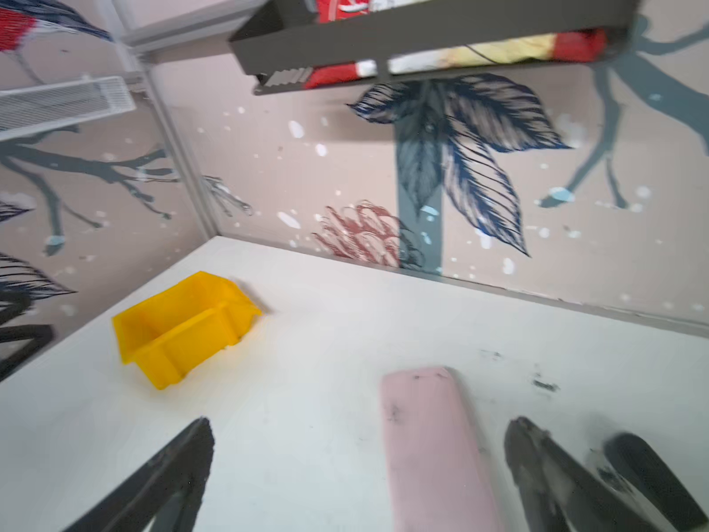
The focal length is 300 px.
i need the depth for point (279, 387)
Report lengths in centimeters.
41.8 centimeters

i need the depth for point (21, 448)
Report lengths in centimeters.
40.6 centimeters

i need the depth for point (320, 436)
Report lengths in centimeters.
35.6 centimeters

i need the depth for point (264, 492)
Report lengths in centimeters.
32.1 centimeters

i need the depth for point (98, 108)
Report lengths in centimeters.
56.3 centimeters

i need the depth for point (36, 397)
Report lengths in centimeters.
47.1 centimeters

